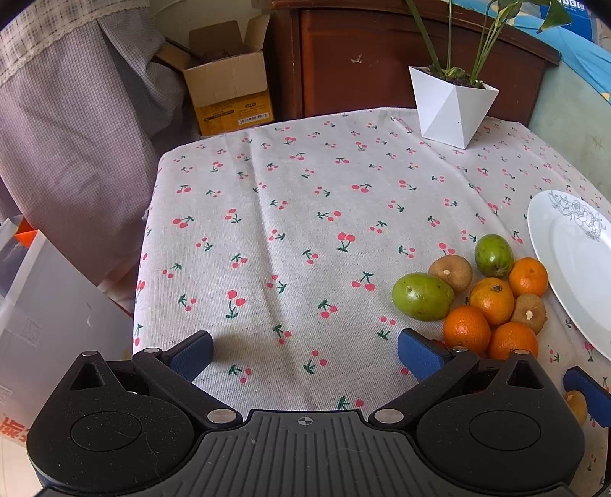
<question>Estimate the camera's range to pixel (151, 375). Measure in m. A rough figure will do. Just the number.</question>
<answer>0.07</answer>
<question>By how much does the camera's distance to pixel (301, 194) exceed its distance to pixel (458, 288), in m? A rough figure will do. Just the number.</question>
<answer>0.08</answer>
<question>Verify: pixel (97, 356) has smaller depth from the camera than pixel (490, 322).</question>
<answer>Yep</answer>
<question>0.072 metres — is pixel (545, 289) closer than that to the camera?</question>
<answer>Nope</answer>
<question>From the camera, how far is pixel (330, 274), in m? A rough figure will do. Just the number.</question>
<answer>0.18</answer>
